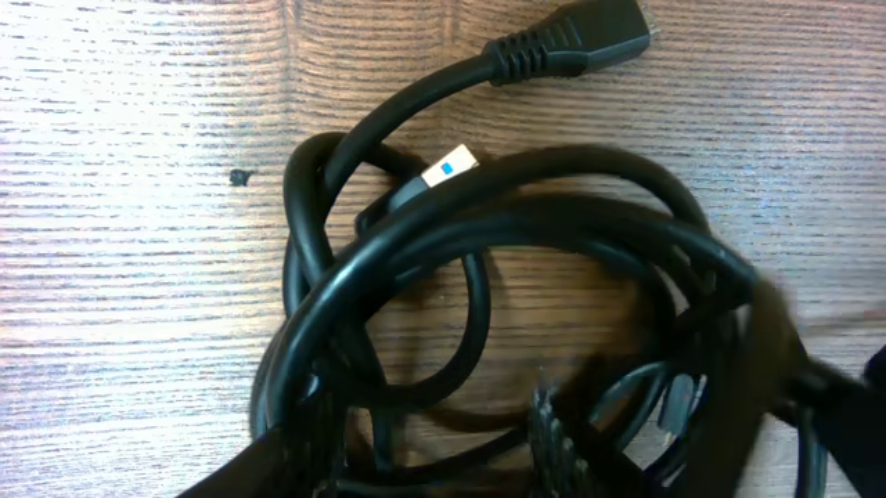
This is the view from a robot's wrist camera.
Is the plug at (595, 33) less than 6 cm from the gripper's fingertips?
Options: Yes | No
No
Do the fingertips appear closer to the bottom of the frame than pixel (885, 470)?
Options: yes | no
no
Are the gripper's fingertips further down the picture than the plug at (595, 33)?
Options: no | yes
yes
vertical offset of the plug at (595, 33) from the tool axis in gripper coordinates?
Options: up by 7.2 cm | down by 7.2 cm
up by 7.2 cm
